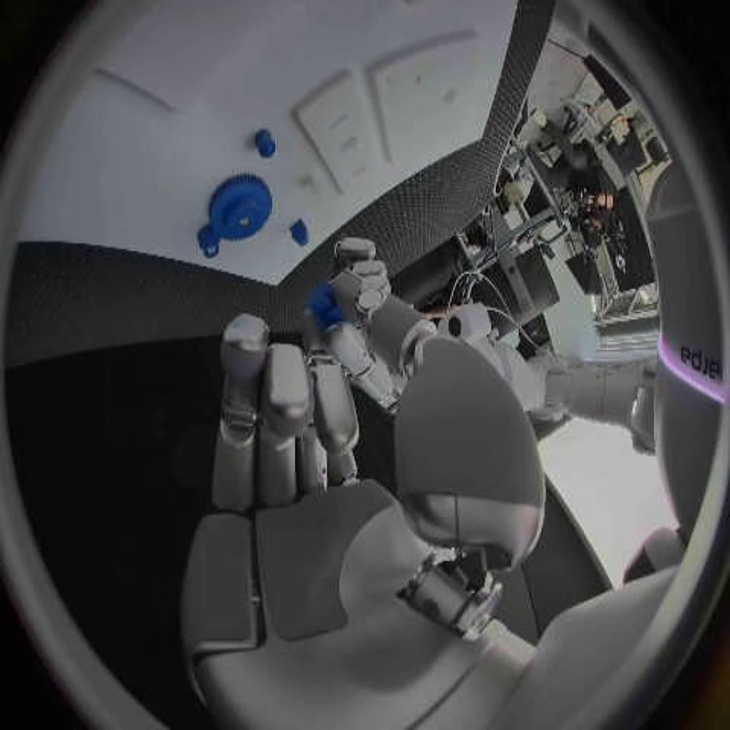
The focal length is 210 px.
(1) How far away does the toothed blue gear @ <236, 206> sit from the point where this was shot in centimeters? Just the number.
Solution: 13.8
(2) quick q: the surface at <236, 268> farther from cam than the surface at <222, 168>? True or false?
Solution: True
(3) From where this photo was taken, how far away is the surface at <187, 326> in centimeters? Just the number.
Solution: 25.5
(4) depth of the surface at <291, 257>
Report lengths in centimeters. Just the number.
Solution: 28.2
